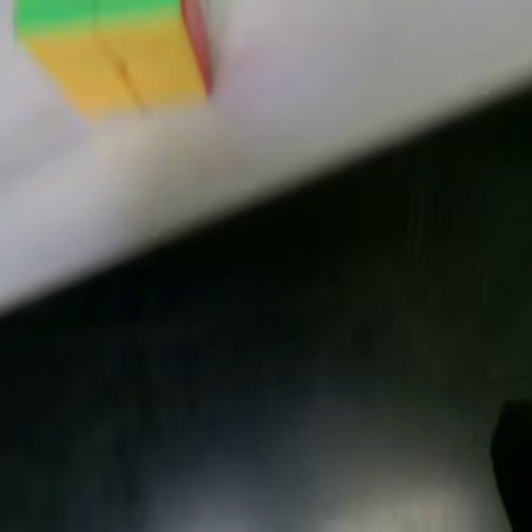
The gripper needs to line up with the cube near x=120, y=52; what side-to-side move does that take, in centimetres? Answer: Left by 2.8 cm
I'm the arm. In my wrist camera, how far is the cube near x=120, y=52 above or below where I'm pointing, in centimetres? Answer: Up by 6.5 cm
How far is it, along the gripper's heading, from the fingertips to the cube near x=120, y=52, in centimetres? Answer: 9.6 cm
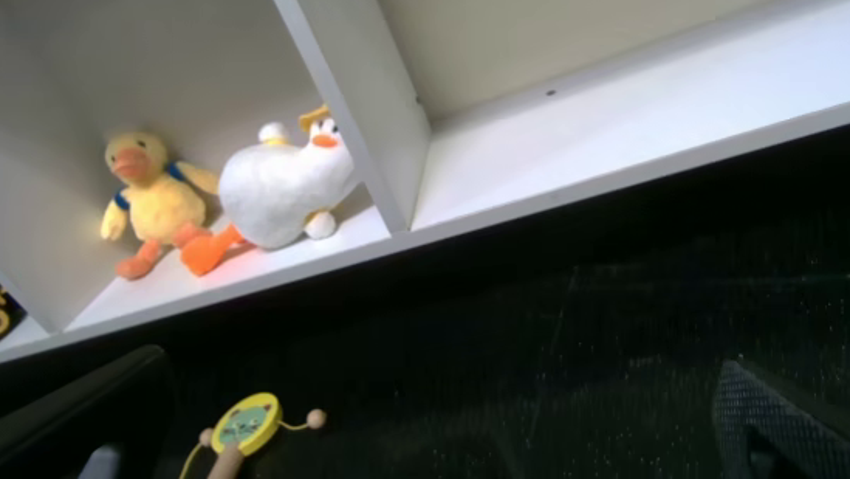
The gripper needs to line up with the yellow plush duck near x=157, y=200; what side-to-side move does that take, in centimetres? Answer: Left by 23.5 cm
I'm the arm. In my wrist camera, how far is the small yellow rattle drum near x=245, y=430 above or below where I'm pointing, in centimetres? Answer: Down by 21.7 cm
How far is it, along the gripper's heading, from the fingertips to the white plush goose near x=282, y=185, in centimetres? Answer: 23.9 cm
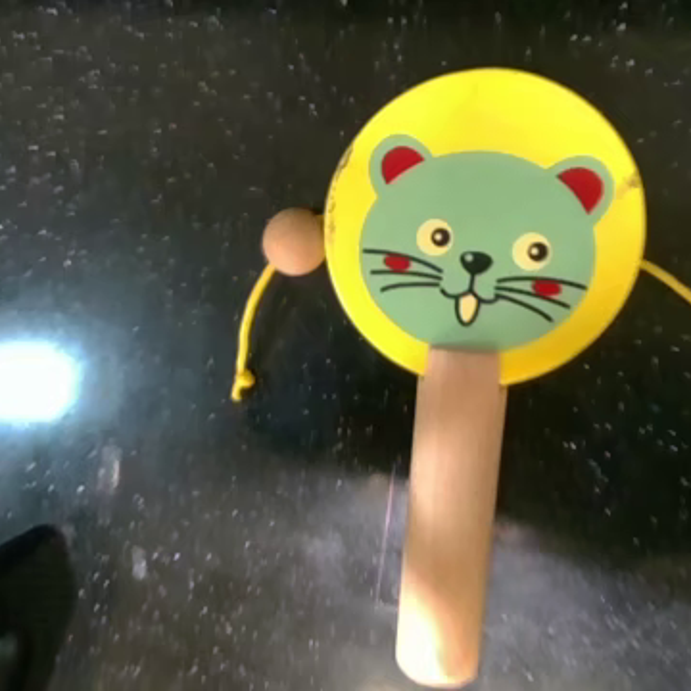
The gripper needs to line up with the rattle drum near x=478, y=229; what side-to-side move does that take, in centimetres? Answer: Right by 1.8 cm
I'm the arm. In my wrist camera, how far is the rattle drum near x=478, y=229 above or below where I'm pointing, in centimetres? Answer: Up by 4.9 cm
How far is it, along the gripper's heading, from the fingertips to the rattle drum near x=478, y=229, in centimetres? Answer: 2.0 cm
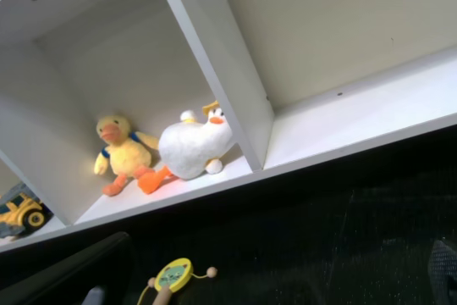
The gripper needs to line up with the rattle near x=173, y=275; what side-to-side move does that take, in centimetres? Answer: Left by 11.9 cm
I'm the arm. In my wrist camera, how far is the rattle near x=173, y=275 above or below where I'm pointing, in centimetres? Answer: Down by 21.7 cm
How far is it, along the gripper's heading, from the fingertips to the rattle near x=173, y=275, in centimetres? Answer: 15.8 cm
